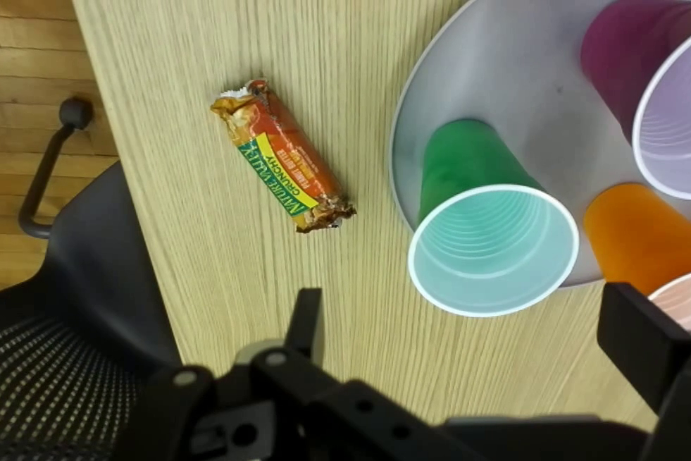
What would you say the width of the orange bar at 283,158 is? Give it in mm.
Approximately 42 millimetres.
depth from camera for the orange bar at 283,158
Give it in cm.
Somewhere near 34.7 centimetres.
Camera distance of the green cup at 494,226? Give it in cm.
Approximately 34.0 centimetres.
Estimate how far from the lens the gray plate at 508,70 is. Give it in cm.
Close to 33.8 centimetres.
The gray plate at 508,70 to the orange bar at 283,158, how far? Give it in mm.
Roughly 159 millimetres in a straight line.
